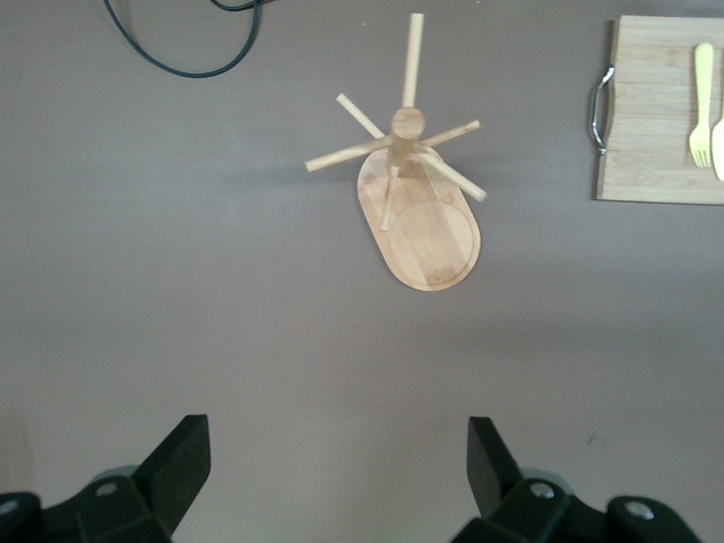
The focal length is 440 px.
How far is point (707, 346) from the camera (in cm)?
63.8
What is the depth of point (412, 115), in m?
0.33
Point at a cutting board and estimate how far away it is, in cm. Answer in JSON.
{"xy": [647, 164], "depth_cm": 59.2}
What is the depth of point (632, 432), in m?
0.66
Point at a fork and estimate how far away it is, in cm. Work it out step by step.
Position in the image: (699, 140)
Opposite edges: (700, 166), (701, 43)
Size in pixels = √((701 - 700)² + (166 - 43)²) = 123 px
True size ≈ 15.6 cm
Distance from the camera = focal length × true size / size in pixels = 440 × 15.6 / 123 = 55.8 cm
